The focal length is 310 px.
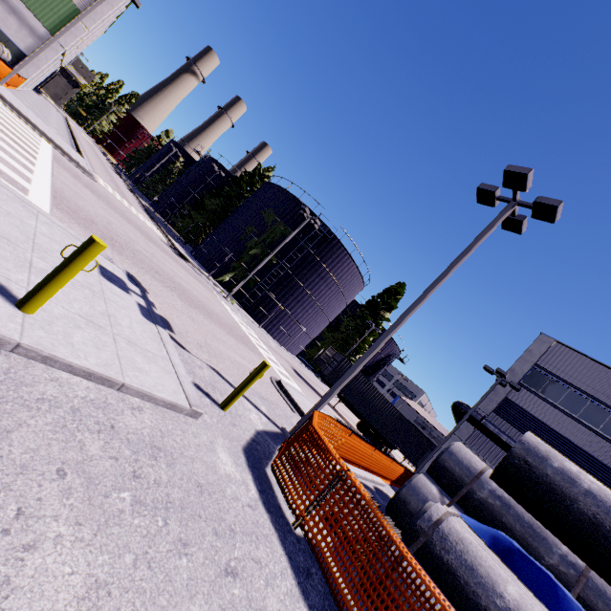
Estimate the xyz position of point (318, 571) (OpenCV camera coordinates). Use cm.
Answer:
(20, 393, 454)

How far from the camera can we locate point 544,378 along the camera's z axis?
2155 cm

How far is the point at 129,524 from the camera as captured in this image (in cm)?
273

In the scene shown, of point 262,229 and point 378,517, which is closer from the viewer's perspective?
point 378,517

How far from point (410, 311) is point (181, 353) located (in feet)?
20.9

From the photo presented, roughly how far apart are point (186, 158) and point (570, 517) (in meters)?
71.3

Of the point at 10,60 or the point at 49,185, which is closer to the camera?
the point at 49,185

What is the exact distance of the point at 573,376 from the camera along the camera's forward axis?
2079 cm

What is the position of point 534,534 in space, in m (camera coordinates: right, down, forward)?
(6.86, 6.86, 9.16)

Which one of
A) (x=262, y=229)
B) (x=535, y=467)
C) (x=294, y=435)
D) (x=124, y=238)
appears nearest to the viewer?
(x=535, y=467)

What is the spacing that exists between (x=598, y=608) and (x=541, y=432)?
14.3 m

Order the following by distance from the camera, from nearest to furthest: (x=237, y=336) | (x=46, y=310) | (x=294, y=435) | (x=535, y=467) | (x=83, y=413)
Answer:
(x=83, y=413) → (x=46, y=310) → (x=535, y=467) → (x=294, y=435) → (x=237, y=336)

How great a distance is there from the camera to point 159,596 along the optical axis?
2450 millimetres

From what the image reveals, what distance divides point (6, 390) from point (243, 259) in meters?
29.1

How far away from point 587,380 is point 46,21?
4753 centimetres

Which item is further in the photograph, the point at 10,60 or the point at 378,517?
the point at 10,60

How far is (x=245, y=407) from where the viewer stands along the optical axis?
7710 millimetres

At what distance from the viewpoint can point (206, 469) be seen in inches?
169

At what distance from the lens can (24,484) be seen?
2316 millimetres

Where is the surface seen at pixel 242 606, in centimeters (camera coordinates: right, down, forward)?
(-62, 294, 299)

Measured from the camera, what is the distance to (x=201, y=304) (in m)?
15.1

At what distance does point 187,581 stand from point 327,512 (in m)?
2.65

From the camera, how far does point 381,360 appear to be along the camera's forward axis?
48.9 metres
